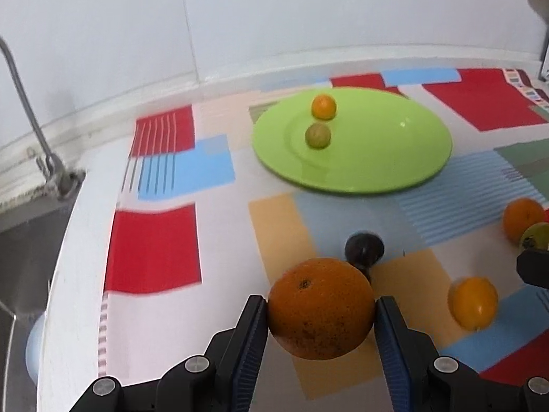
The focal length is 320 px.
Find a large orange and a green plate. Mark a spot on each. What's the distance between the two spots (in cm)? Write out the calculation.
Large orange: at (323, 300), depth ≈ 10.7 cm
Green plate: at (390, 143), depth ≈ 34.7 cm
Difference in the image plane ≈ 13.7 cm
Depth difference = 34.7 − 10.7 = 24.0 cm
Distance = √(difference in the image plane² + depth difference²) = √(13.7² + 24.0²) = 27.6 cm
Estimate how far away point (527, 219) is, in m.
0.227
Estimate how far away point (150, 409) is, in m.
0.064
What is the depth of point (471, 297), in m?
0.187
